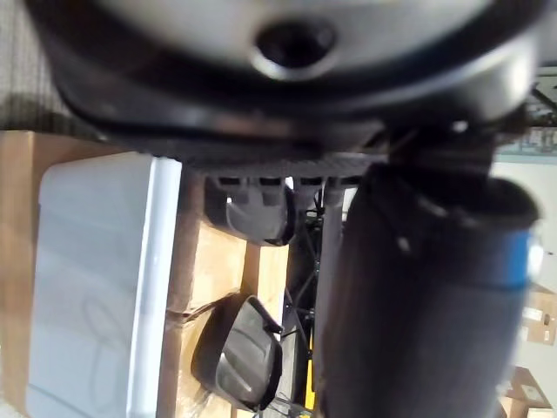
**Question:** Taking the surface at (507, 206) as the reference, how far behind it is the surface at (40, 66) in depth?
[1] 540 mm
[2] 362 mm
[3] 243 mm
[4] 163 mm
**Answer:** 1

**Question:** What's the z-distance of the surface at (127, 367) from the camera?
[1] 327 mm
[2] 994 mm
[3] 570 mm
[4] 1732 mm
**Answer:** 1

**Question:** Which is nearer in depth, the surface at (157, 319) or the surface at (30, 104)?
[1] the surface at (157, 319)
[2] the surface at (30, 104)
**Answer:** 1

